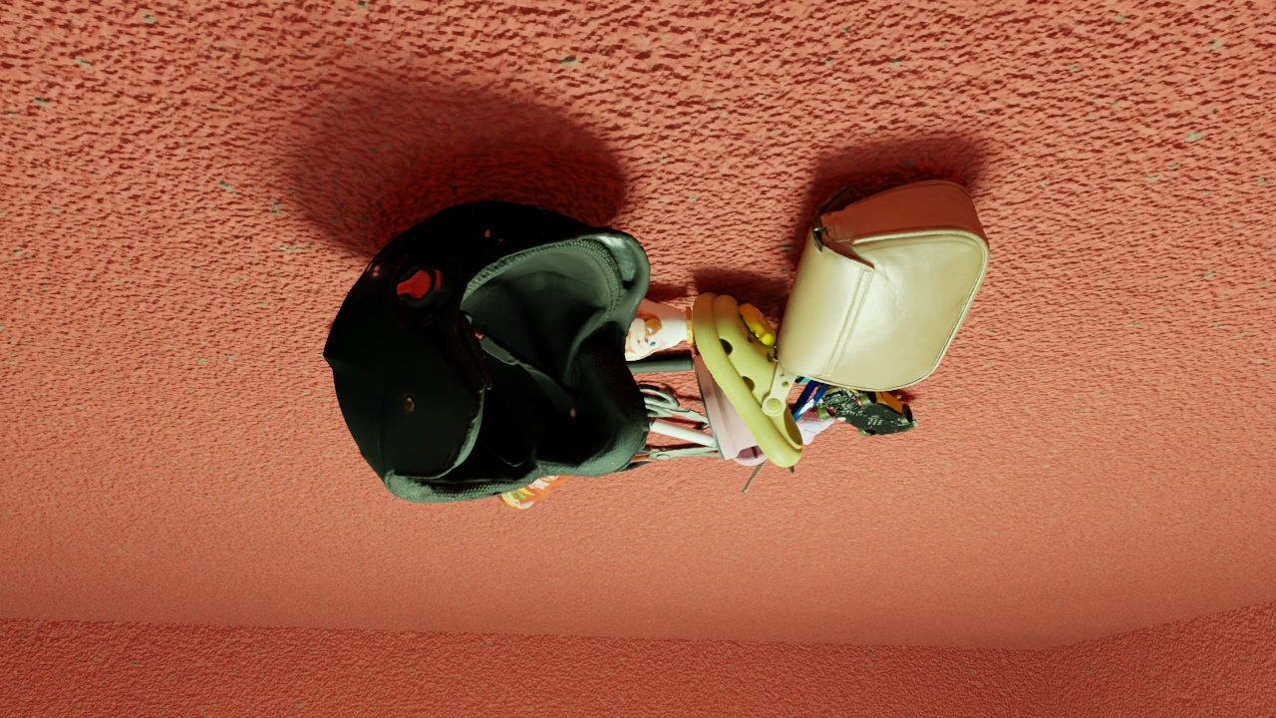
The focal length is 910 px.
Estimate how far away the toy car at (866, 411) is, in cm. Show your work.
Opposite edges: (815, 408), (914, 417)
True size ≈ 11.8 cm
Size in the image = √((914 − 815)² + (417 − 408)²) = 99 px
Distance from the camera = focal length × true size / size in the image = 910 × 11.8 / 99 = 108.5 cm
